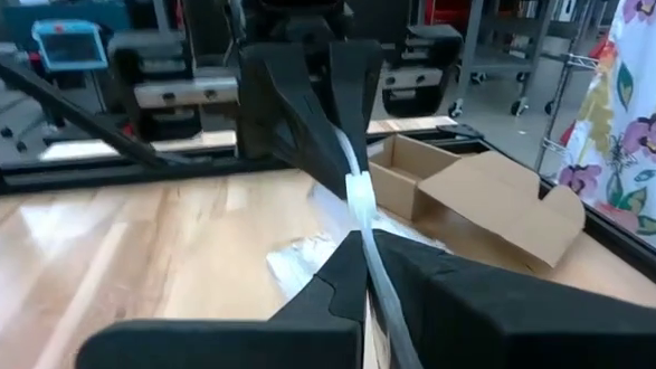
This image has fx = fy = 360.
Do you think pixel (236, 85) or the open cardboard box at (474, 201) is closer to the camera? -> Looks like pixel (236, 85).
